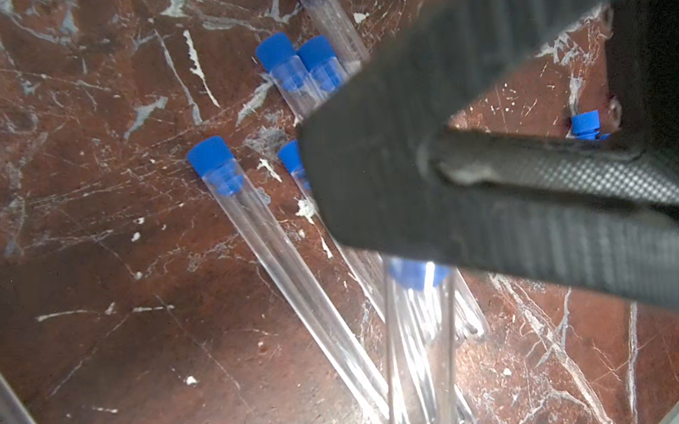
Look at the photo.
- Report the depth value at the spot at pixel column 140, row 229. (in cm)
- ~18.4 centimeters
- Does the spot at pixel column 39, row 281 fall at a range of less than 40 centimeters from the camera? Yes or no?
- Yes
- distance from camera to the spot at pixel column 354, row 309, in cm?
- ~19.5 centimeters
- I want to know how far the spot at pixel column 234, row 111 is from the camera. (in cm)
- ~19.6 centimeters
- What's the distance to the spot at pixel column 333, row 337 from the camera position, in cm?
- ~19.2 centimeters
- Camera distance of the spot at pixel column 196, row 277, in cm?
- ~18.5 centimeters
